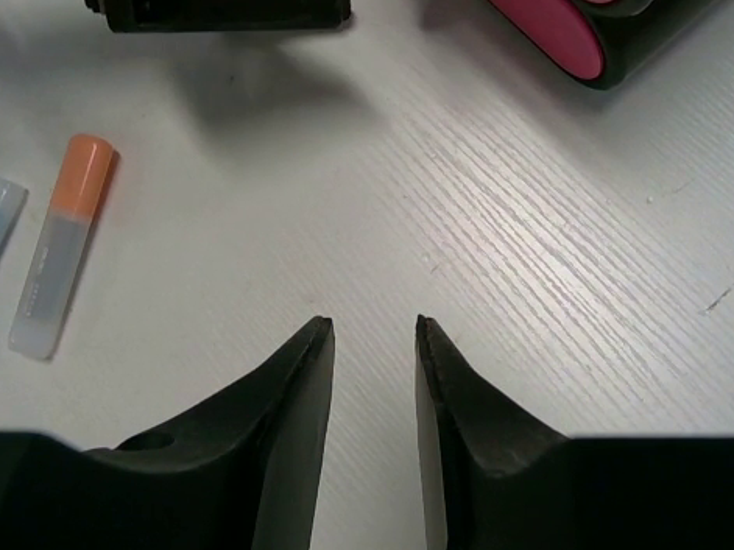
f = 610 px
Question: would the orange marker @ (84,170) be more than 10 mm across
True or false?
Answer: true

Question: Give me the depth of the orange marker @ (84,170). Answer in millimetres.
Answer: 316 mm

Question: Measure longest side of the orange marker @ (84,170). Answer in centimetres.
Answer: 12.0 cm

